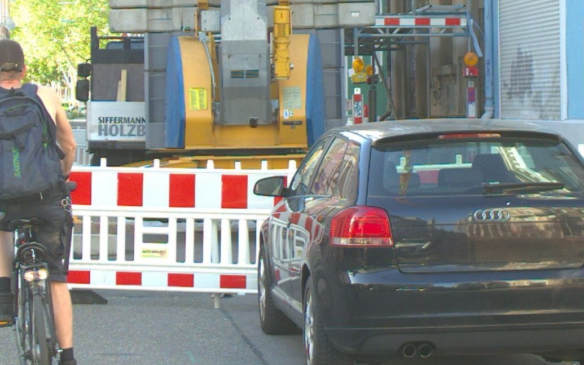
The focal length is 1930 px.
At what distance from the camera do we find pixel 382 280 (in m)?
9.80

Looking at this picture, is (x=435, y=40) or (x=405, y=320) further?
(x=435, y=40)

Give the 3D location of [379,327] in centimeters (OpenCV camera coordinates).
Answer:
(44, 73, 986)

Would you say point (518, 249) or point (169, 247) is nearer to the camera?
point (518, 249)

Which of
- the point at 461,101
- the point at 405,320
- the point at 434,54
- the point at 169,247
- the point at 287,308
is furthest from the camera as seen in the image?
the point at 434,54

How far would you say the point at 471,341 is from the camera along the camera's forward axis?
9797mm

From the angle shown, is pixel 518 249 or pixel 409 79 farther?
pixel 409 79

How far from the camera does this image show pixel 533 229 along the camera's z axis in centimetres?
978

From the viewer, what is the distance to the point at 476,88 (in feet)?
91.1

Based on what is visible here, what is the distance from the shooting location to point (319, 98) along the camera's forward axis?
70.9 feet

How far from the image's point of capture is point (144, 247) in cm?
2108

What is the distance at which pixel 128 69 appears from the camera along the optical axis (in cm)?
3115

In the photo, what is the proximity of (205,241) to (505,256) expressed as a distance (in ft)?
40.2

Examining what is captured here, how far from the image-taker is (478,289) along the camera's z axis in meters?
9.77

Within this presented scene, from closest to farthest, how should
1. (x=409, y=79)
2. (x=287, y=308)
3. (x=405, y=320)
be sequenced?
(x=405, y=320) → (x=287, y=308) → (x=409, y=79)

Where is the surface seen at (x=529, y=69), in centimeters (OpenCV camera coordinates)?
(297, -141, 2435)

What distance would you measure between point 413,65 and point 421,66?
0.15 m

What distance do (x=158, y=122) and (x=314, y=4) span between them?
3542mm

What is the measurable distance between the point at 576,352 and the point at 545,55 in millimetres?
13857

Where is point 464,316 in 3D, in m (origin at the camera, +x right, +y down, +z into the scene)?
(0.86, 0.66, 9.78)

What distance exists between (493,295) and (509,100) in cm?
1587

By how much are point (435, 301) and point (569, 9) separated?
1297 cm

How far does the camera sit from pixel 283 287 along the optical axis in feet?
42.0
